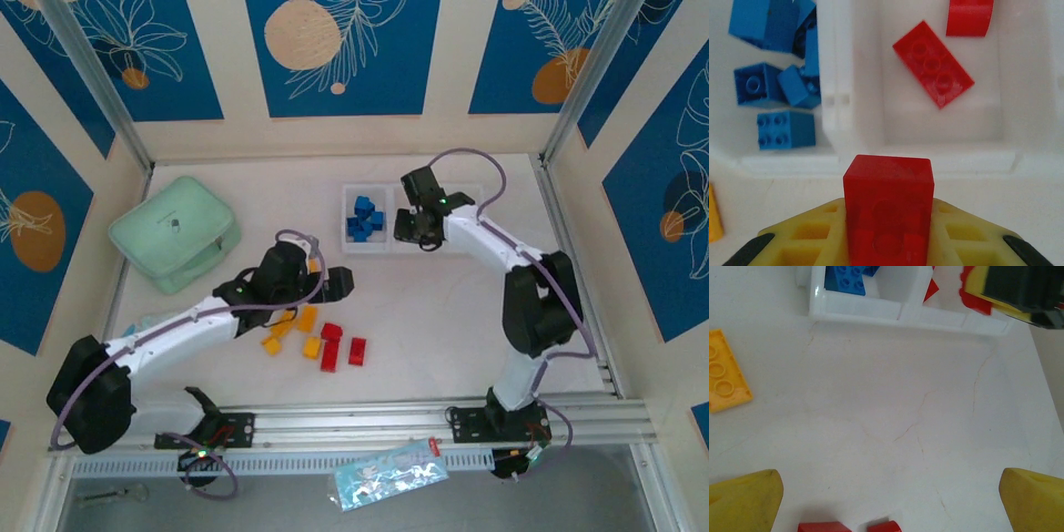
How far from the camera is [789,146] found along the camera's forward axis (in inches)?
6.95

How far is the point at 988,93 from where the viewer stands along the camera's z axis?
178mm

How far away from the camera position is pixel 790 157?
0.173 meters

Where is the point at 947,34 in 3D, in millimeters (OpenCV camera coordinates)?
(52, -82, 181)

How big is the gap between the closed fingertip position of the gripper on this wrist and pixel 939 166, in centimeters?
6.7

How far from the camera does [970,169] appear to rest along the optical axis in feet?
0.485

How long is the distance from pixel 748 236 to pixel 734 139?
0.123m

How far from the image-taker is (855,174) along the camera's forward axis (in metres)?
0.077

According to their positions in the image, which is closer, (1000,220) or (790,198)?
(1000,220)

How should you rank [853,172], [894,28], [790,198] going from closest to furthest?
[853,172]
[894,28]
[790,198]

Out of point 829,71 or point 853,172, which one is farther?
point 829,71

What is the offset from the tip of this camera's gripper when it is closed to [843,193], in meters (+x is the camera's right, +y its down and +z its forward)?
(-0.042, 0.024, 0.116)

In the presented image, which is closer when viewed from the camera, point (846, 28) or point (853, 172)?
point (853, 172)

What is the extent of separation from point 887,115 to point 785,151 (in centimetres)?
9.2

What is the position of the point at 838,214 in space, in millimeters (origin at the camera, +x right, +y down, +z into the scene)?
(-16, 29, 76)

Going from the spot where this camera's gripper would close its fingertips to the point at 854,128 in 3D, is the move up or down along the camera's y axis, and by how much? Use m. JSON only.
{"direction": "up", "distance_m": 0.036}

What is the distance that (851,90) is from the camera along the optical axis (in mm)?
124

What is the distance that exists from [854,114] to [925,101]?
0.086 metres

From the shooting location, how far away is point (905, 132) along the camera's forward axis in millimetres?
195

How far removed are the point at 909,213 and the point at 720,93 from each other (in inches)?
7.06

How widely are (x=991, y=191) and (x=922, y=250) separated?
0.418 ft

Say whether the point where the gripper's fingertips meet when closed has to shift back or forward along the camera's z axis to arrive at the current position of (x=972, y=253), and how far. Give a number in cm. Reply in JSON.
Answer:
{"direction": "back", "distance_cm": 3.5}

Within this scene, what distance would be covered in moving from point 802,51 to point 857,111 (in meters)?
0.116

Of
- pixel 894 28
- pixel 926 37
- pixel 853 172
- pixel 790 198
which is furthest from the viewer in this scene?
pixel 790 198

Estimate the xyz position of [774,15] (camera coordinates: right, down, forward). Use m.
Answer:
(-0.081, -0.086, 0.157)

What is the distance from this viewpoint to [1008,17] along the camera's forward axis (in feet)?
0.514

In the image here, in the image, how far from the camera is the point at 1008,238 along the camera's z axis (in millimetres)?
62
